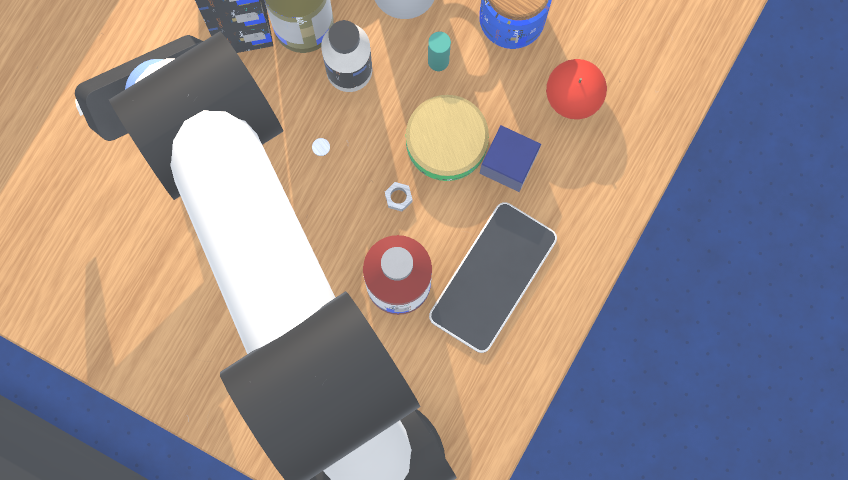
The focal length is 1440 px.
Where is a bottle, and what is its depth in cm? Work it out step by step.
Position in the image: (397, 274)
Edge pixels: (363, 275), (431, 275)
Span in pixels = 431 - 363 = 68 px
Real span ≈ 6.5 cm
Distance from the camera = focal length × real span / span in pixels = 1440 × 6.5 / 68 = 137.6 cm
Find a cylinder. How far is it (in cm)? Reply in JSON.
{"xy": [439, 51], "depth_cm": 144.7}
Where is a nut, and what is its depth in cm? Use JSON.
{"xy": [402, 188], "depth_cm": 147.8}
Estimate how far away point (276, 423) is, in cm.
100.2
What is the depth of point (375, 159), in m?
1.50
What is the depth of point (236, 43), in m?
1.48
